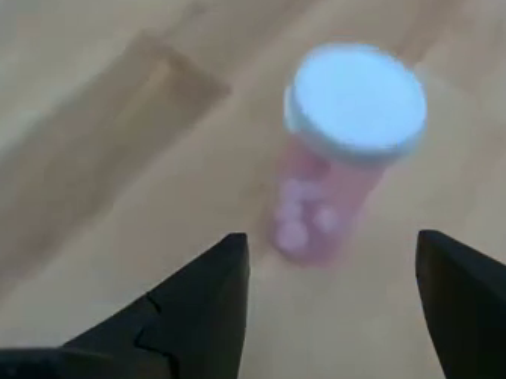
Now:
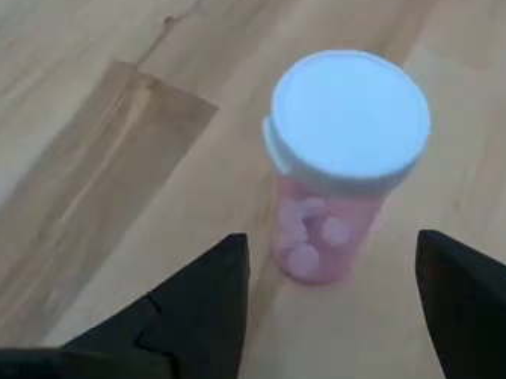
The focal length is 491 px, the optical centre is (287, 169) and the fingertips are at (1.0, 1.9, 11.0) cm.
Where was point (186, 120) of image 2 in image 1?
[200, 96]
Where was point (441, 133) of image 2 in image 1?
[430, 145]
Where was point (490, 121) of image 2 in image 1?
[475, 142]
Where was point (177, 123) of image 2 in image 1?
[191, 97]
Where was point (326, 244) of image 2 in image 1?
[318, 229]
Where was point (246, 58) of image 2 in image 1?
[262, 50]
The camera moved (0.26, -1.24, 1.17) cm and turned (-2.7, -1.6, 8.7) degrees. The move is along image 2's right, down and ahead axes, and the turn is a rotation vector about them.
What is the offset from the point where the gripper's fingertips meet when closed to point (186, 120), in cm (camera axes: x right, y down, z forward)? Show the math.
Same point in image 1: (200, 96)
Lens distortion: small
With the camera's turn undone = (200, 96) rotated by (2.7, 1.6, -8.7) degrees = (202, 86)
Shift in y = 86 - 120 = -34 px
Pixels from centre = 86 - 169 = -83 px
Depth = (focal length * move down - pixels from centre * move ahead) / shift = (491 * (-1.24) - (-83) * 1.17) / (-34) = (-608.84 - (-97.11)) / (-34) = -511.73 / (-34) = 15.1 cm
Right of the camera = (x - centre x) * depth / focal length = (186 - 287) * 15.1 / 491 = -3.1 cm
Down from the camera = (y - centre y) * depth / focal length = (120 - 169) * 15.1 / 491 = -1.5 cm
From the fingertips = (right, down, depth) - fingertips = (-3.1, -1.5, 15.1) - (1.0, 1.9, 11.0) = (-4.1, -3.4, 4.1) cm
Between the fingers? no
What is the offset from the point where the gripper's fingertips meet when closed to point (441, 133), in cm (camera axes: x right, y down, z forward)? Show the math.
Same point in image 1: (430, 145)
Lens distortion: small
With the camera's turn undone = (430, 145) rotated by (2.7, 1.6, -8.7) degrees = (438, 99)
Shift in y = 99 - 133 = -34 px
Pixels from centre = 99 - 169 = -70 px
Depth = (focal length * move down - pixels from centre * move ahead) / shift = (491 * (-1.24) - (-70) * 1.17) / (-34) = (-608.84 - (-81.9)) / (-34) = -526.94 / (-34) = 15.5 cm
Right of the camera = (x - centre x) * depth / focal length = (441 - 287) * 15.5 / 491 = 4.9 cm
Down from the camera = (y - centre y) * depth / focal length = (133 - 169) * 15.5 / 491 = -1.1 cm
From the fingertips = (right, down, depth) - fingertips = (4.9, -1.1, 15.5) - (1.0, 1.9, 11.0) = (3.9, -3.0, 4.5) cm
Between the fingers? no
